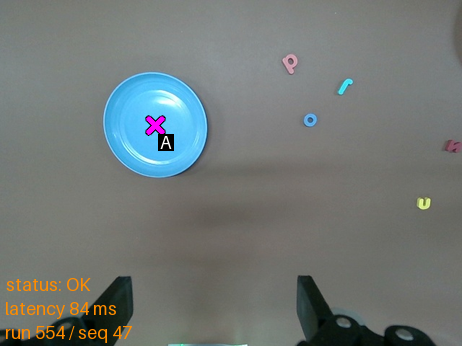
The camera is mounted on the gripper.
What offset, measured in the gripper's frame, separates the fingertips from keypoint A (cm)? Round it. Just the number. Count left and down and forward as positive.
(+14, -13, +39)
